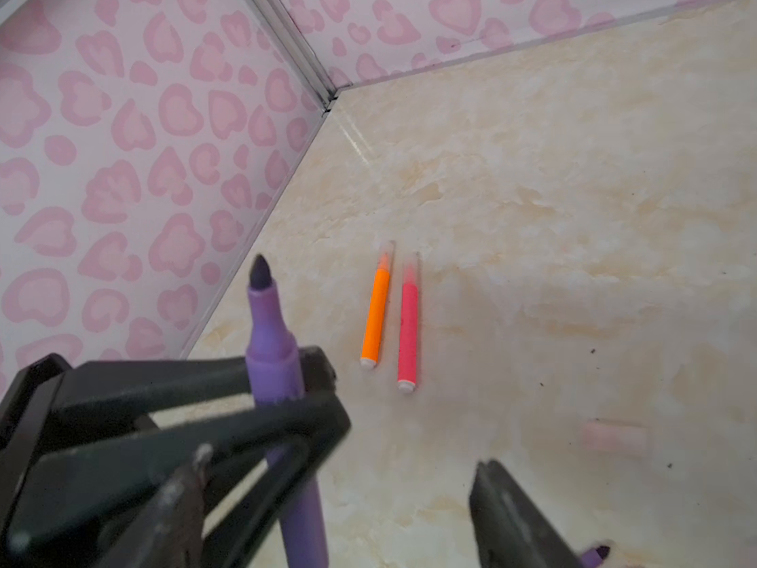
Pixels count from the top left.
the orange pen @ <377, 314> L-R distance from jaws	4.7 centimeters to the right
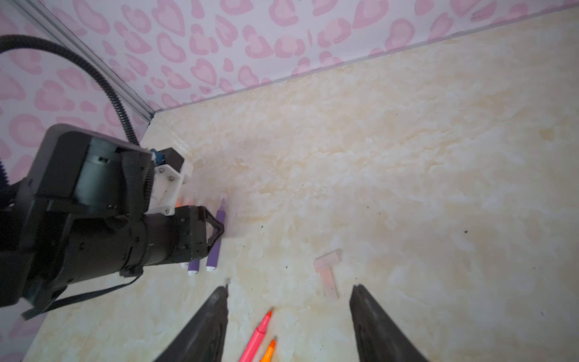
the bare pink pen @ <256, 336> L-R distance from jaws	3.8 centimeters to the left
